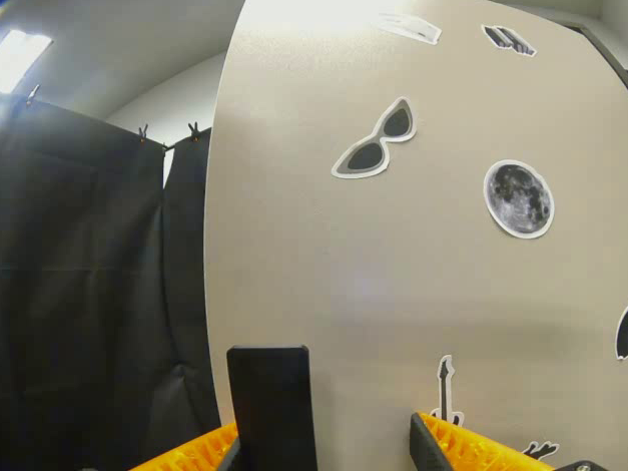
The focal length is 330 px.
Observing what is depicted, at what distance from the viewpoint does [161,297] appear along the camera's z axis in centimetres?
104.9

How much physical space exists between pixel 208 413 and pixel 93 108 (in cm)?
291.5

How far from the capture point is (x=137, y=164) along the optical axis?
1135 mm

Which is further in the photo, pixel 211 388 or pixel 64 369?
pixel 211 388

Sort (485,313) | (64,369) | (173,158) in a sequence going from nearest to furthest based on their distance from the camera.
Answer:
(485,313)
(64,369)
(173,158)

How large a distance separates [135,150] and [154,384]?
38.86 inches

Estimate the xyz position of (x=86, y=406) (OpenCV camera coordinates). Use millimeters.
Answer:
(-675, 516, 648)

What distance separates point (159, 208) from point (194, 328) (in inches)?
21.58

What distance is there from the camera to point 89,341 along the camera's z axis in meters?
0.757

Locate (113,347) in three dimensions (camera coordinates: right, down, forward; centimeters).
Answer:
(-62.3, 35.9, 81.5)

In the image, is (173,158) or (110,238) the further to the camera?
(173,158)

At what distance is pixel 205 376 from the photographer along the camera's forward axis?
0.930 meters

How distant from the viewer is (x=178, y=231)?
1119mm

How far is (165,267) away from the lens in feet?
3.588

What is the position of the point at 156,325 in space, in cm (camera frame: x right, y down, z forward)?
(-53.9, 32.5, 98.3)

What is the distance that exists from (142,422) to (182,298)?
499 mm

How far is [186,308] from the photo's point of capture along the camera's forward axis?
3.341 feet

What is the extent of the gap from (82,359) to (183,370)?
0.359 m

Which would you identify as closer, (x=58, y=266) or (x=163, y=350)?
(x=58, y=266)

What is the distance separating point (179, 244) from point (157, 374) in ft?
1.698

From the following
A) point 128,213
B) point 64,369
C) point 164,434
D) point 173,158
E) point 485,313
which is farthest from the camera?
point 173,158

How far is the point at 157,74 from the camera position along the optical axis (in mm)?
2080

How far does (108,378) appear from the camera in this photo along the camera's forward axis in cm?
75.3
